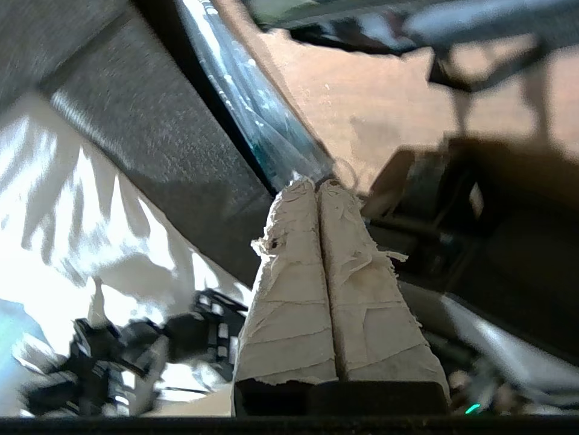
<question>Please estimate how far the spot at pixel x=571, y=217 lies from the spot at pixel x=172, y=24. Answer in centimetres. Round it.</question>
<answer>approximately 74 centimetres</answer>
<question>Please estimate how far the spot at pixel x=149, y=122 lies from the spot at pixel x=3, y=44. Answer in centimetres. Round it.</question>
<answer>approximately 24 centimetres</answer>
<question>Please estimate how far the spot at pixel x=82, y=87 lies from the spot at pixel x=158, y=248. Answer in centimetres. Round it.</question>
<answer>approximately 32 centimetres</answer>
